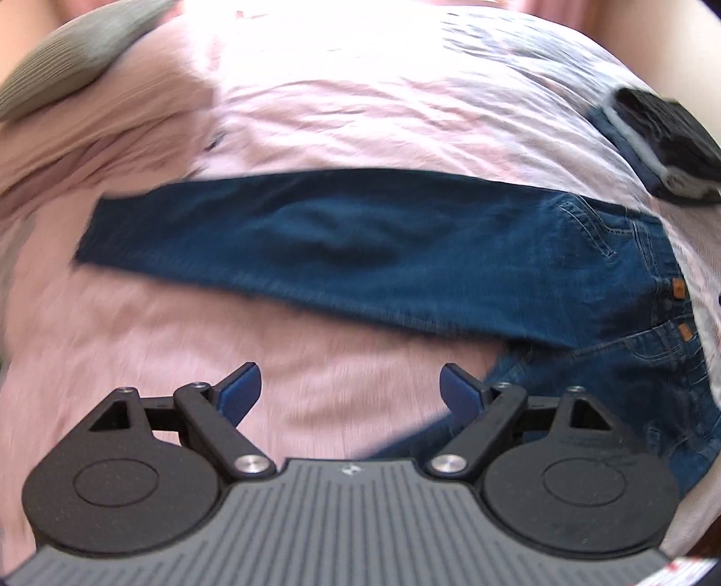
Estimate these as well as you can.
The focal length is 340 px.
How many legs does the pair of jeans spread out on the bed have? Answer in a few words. Two legs
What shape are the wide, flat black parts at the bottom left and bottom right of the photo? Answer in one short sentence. They are rounded, like discs.
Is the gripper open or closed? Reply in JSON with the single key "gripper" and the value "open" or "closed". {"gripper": "open"}
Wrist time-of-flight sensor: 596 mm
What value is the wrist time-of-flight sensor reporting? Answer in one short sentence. The wrist time-of-flight sensor is reporting 596 mm.
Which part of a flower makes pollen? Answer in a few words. The anther
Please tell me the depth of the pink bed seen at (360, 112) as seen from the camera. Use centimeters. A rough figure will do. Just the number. 52
